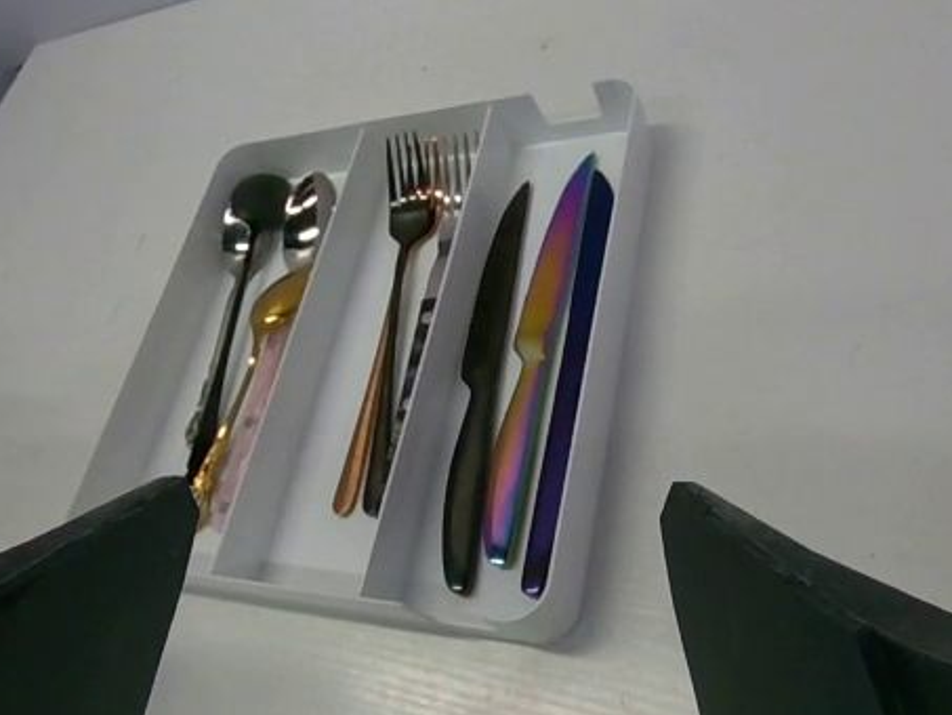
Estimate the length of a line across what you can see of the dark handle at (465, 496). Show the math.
Physical size ≈ 9.2 cm
Opposite edges: (454, 591), (478, 388)
Apparent size = √((478 - 454)² + (591 - 388)²) = 204 px
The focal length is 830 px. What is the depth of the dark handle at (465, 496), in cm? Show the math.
Depth = focal length · physical size / apparent size = 830 · 9.2 / 204 = 37.4 cm
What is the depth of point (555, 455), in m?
0.346
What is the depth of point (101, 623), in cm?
11.4
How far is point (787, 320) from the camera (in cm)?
33.9
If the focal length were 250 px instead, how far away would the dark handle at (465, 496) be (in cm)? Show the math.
Depth = focal length · physical size / apparent size = 250 · 9.2 / 204 = 11.3 cm
